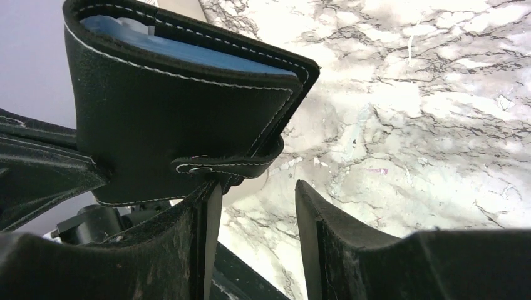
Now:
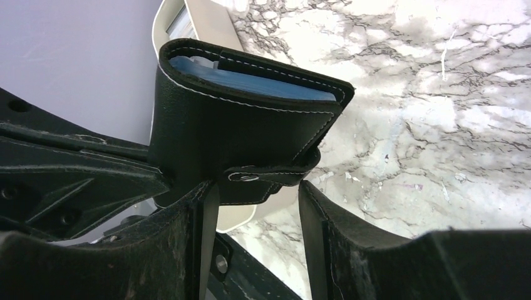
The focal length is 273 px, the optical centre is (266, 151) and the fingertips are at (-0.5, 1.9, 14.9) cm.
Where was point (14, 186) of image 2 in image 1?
out of view
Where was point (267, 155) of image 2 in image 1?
[220, 143]
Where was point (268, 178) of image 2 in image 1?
[224, 169]
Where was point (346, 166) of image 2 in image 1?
[315, 151]
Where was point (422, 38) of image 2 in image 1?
[391, 23]
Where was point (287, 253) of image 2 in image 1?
[255, 239]
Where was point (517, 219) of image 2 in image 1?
[471, 199]
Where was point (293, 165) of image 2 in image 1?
[252, 155]
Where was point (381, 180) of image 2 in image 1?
[349, 165]
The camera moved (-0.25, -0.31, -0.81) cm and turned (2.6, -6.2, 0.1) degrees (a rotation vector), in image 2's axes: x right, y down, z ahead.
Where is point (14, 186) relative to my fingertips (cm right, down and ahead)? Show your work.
In image 1: out of view, so can't triangulate
Depth ≈ 13.7 cm
Right of the camera ≈ -12.9 cm
Down from the camera ≈ 1.8 cm
Offset = (right, down, depth) - fingertips = (-12.9, 1.8, 13.7) - (-0.5, 1.9, 14.9) = (-12.4, -0.1, -1.2) cm
Would the fingertips close on that exact spot? no
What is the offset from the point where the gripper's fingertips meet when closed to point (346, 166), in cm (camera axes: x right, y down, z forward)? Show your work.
In image 1: (315, 151)
Lens distortion: small
Corrected for the turn = (315, 151) rotated by (-2.6, 6.2, -0.1) degrees = (346, 163)
Disparity in y = 163 - 166 = -3 px, too small to triangulate
Depth ≈ 29.2 cm
Right of the camera = (x - centre x) · depth / focal length = (346 - 266) · 29.2 / 273 = 8.6 cm
Down from the camera = (y - centre y) · depth / focal length = (166 - 151) · 29.2 / 273 = 1.6 cm
Offset = (right, down, depth) - fingertips = (8.6, 1.6, 29.2) - (-0.5, 1.9, 14.9) = (9.1, -0.3, 14.3) cm
Would the fingertips close on that exact spot? no
